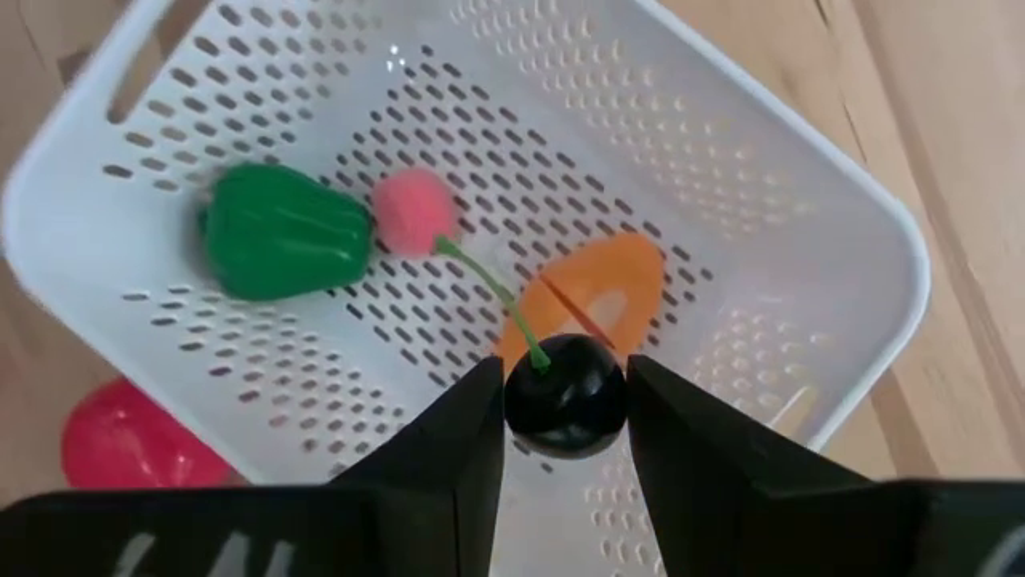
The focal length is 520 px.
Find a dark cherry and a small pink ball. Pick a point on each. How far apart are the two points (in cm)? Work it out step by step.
Dark cherry: at (567, 398), depth ~ 10.0 cm
Small pink ball: at (414, 207), depth ~ 18.5 cm
Offset in the image plane ~ 6.9 cm
Depth offset = 18.5 - 10.0 = 8.5 cm
Total distance = sqrt(offset in the image plane**2 + depth offset**2) = sqrt(6.9**2 + 8.5**2) = 10.9 cm
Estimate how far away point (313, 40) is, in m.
0.176
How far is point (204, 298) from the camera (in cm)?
17.3
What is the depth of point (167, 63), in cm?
13.8
